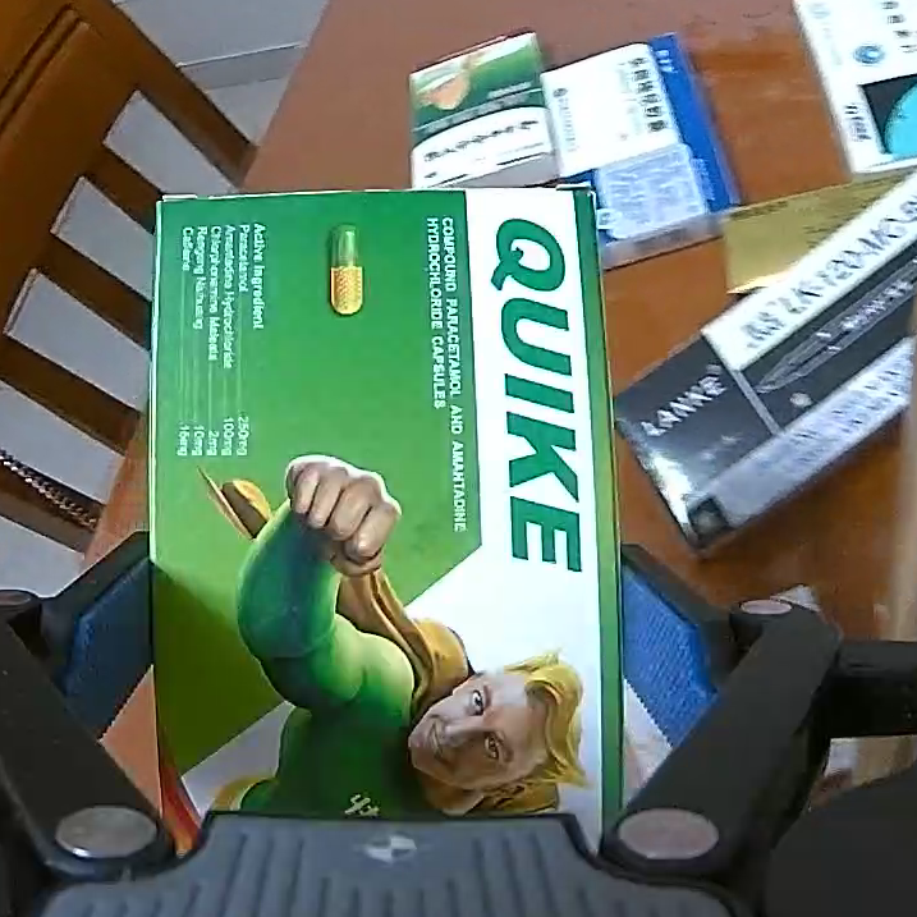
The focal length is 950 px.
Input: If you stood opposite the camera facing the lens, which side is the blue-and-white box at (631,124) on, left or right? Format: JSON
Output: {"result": "left"}
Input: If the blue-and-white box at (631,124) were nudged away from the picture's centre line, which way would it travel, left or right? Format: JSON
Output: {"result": "right"}
